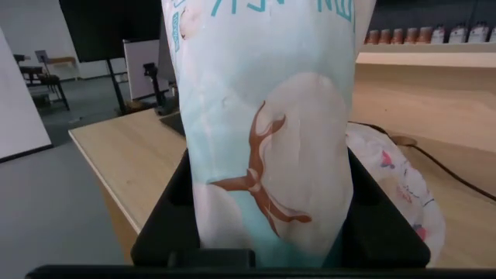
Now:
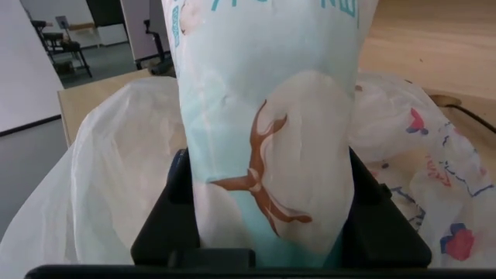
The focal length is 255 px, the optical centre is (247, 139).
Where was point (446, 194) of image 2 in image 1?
[408, 206]
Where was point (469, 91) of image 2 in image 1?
[420, 134]
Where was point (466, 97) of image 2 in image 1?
[420, 138]
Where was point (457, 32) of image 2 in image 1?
[408, 92]
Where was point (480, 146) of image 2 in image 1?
[430, 175]
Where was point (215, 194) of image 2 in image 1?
moved
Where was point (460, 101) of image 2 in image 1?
[416, 142]
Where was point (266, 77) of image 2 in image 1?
moved
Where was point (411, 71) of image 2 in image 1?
[378, 118]
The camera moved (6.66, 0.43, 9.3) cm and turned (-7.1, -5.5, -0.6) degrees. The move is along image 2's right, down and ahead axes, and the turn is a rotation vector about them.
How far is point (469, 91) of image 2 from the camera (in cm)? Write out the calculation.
Same point in image 1: (420, 134)
Lens distortion: small
Without the rotation = (420, 134) rotated by (7.1, 5.5, 0.6) degrees = (461, 103)
Disparity in y = 103 - 91 = 12 px
Pixels from centre = 103 - 139 = -36 px
Depth = (focal length × move down - pixels from centre × move ahead) / disparity = (255 × 0.43 - (-36) × 9.3) / 12 = (109.65 - (-334.8)) / 12 = 444.45 / 12 = 37.0 cm
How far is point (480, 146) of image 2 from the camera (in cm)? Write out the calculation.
Same point in image 1: (430, 175)
Lens distortion: small
Without the rotation = (430, 175) rotated by (7.1, 5.5, 0.6) degrees = (467, 147)
Disparity in x = 467 - 480 = -13 px
Pixels from centre = 467 - 247 = 220 px
Depth = (focal length × move right - pixels from centre × move ahead) / disparity = (255 × 6.66 - 220 × 9.3) / (-13) = (1698.3 - 2046) / (-13) = -347.7 / (-13) = 26.7 cm
